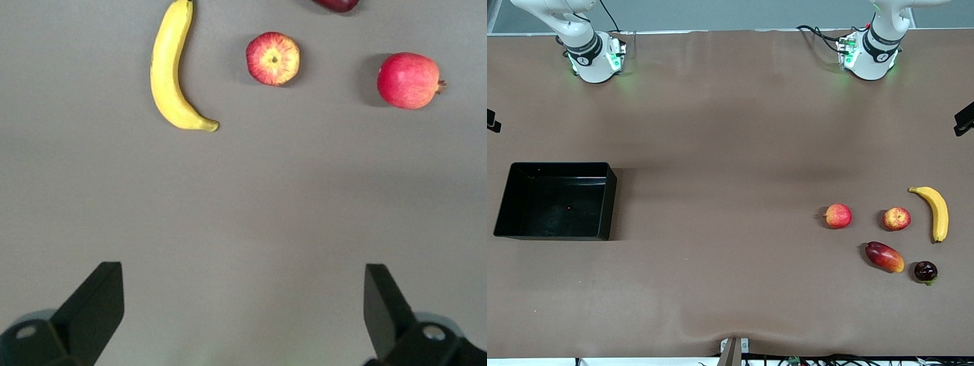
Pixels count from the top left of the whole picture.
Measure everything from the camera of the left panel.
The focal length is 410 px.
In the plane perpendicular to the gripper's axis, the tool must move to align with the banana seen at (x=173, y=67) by 0.124 m left and 0.113 m up.
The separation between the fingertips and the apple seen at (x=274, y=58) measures 0.398 m.
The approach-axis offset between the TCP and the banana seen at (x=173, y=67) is 0.418 m.
